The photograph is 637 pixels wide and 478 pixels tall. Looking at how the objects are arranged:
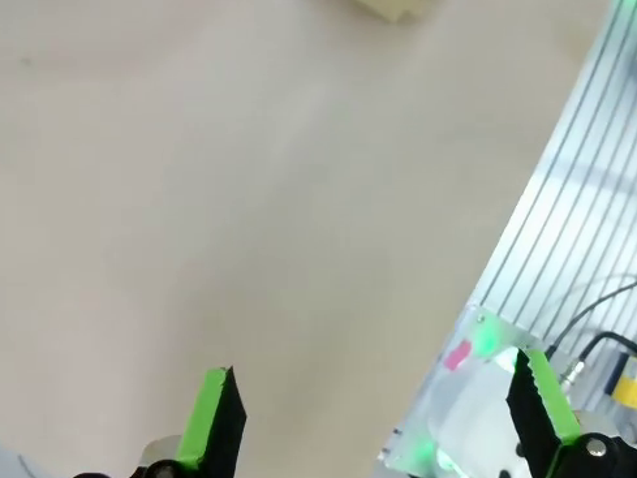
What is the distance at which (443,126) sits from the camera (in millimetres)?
383

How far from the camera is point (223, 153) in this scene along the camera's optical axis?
1.170 feet

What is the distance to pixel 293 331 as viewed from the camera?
1.252 ft

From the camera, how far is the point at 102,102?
336 millimetres

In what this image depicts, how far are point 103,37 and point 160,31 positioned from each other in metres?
0.048

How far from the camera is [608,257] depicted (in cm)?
59.0

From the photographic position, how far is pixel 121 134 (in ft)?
1.122

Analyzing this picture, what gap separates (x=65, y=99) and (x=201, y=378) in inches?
9.96

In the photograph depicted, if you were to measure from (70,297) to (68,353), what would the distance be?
4.9cm

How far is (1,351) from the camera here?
1.125ft

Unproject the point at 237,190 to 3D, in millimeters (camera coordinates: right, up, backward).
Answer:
(-63, 37, -362)

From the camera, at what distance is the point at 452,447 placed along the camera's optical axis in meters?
0.518

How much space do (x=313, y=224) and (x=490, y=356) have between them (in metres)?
0.331

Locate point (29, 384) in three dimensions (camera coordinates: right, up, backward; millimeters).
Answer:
(-258, -125, -350)

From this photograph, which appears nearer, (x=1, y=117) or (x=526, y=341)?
(x=1, y=117)

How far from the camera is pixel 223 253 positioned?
365mm

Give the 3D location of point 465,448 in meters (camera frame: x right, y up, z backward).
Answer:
(0.166, -0.241, -0.487)

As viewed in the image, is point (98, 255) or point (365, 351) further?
point (365, 351)

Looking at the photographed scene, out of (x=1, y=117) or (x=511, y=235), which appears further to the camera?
(x=511, y=235)

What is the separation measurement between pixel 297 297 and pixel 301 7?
0.236 m

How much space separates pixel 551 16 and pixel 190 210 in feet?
1.245
